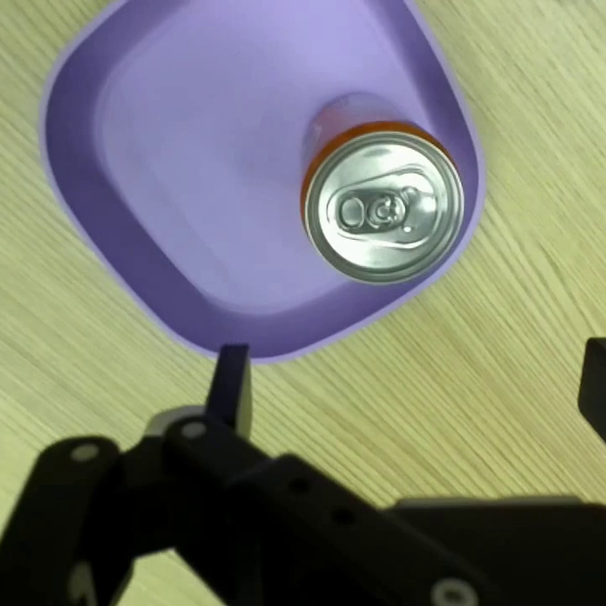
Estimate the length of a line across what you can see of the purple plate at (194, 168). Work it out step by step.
True span ≈ 20.1 cm
Edge pixels: (50, 181), (484, 181)
Apparent span = 484 - 50 = 434 px
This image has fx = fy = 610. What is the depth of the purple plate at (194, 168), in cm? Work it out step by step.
Distance = focal length · true span / apparent span = 610 · 20.1 / 434 = 28.3 cm
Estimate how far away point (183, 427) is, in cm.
11.3
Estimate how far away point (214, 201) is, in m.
0.32
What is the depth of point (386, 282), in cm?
22.0
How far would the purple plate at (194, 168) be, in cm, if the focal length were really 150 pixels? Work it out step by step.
Distance = focal length · true span / apparent span = 150 · 20.1 / 434 = 6.9 cm
